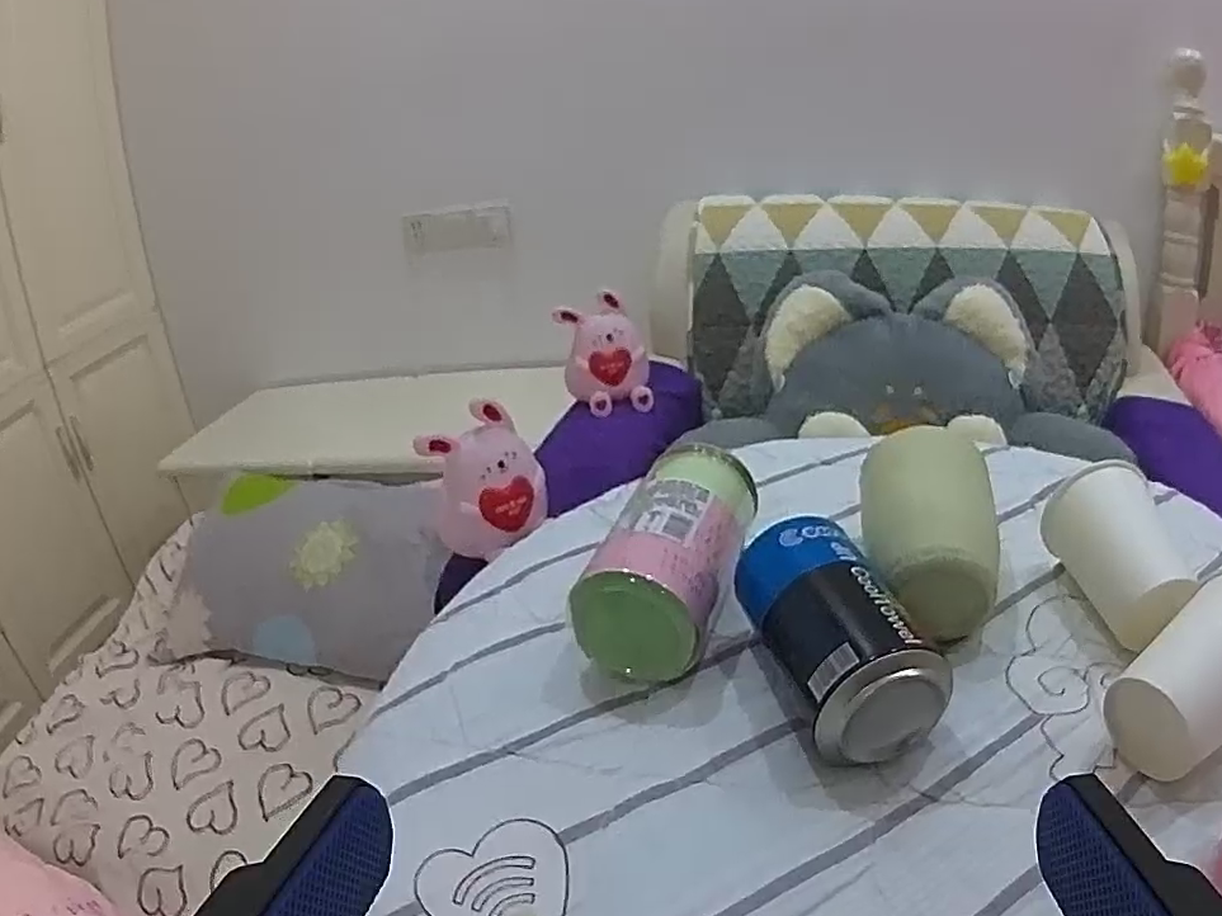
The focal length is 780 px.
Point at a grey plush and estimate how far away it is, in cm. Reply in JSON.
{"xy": [891, 366], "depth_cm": 97.4}
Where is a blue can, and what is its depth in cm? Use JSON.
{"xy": [877, 687], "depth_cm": 29.8}
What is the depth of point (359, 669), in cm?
101.4
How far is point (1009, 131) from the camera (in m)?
1.05
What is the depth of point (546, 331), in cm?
144.9
